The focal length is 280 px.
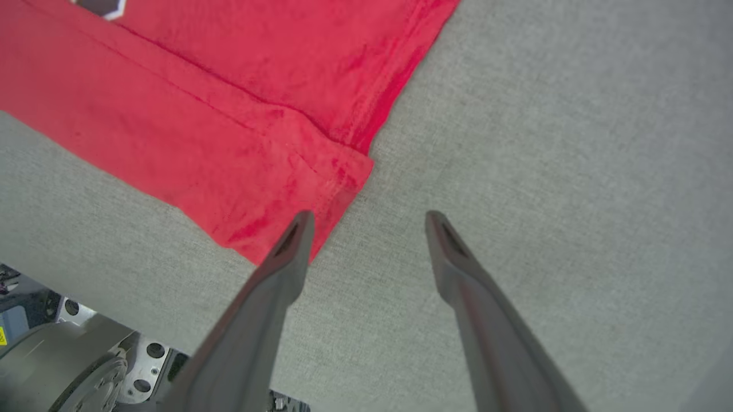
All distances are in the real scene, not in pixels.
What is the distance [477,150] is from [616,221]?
96 mm

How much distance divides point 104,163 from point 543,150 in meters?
0.242

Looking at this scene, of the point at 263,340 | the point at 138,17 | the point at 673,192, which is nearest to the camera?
the point at 263,340

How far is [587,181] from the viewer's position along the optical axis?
0.503 ft

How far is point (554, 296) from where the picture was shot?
0.167 metres

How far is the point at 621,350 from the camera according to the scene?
0.175 metres

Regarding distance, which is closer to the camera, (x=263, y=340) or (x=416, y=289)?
(x=263, y=340)

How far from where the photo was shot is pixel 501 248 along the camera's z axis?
16.0cm

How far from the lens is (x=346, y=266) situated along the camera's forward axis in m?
0.163

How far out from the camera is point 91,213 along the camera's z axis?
0.162m

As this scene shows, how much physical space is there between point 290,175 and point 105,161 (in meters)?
0.105

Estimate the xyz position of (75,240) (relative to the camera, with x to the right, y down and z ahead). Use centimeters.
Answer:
(-18.4, 2.5, 16.9)

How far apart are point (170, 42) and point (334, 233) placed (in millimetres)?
128

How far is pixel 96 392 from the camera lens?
0.338 metres

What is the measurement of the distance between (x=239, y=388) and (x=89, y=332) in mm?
488

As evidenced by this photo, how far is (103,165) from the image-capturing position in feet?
0.492

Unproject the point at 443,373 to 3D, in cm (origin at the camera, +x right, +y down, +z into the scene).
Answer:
(5.2, 11.5, 18.1)

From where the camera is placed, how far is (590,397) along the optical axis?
18.4 centimetres

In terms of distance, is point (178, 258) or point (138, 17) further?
point (178, 258)

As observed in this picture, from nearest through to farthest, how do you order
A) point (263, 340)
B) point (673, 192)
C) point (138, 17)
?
1. point (263, 340)
2. point (138, 17)
3. point (673, 192)

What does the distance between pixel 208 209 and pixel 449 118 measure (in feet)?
0.452

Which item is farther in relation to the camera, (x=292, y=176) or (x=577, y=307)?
(x=577, y=307)

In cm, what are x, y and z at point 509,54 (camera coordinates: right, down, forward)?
(7.5, -7.6, 14.2)
